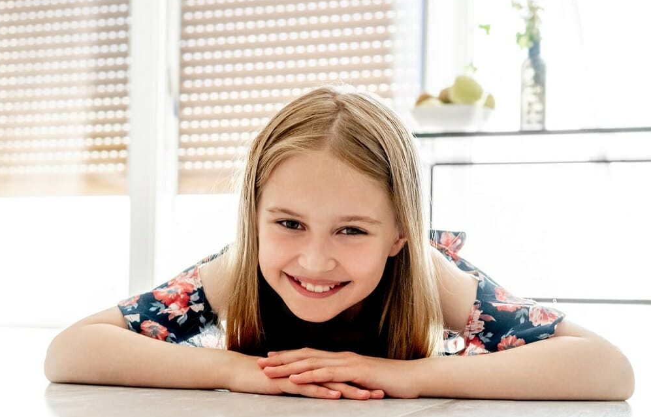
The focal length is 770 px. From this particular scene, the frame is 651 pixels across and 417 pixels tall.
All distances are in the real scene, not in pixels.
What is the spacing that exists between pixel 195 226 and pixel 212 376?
1.99 m

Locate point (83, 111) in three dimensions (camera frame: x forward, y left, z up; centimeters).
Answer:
(309, 98, 39)

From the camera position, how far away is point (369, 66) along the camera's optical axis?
2.87m

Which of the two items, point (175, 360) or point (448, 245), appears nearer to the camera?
point (175, 360)

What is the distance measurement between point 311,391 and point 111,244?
220cm

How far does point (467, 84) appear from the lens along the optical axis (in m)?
2.27

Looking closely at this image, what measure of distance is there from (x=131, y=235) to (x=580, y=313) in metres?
1.61

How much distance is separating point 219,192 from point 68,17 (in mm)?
944

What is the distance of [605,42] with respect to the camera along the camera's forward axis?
8.28ft

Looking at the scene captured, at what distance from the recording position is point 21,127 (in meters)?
3.16

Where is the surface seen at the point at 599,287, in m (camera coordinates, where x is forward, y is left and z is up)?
(2.46, -0.87, -0.25)

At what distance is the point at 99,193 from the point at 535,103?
1704 millimetres

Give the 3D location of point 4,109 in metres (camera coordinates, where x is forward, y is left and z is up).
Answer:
(3.19, 1.35, 0.42)

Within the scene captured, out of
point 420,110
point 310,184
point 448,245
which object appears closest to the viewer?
point 310,184

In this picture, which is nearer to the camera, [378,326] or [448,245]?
[378,326]

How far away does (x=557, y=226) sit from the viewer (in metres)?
2.52

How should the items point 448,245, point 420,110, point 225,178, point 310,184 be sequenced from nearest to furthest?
1. point 310,184
2. point 448,245
3. point 420,110
4. point 225,178

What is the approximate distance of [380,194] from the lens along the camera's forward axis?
3.31 ft

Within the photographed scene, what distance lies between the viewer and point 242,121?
3.00 metres

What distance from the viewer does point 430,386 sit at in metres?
0.99

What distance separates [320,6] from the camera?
2942 millimetres

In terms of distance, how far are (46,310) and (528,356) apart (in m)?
2.39

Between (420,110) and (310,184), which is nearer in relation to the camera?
(310,184)
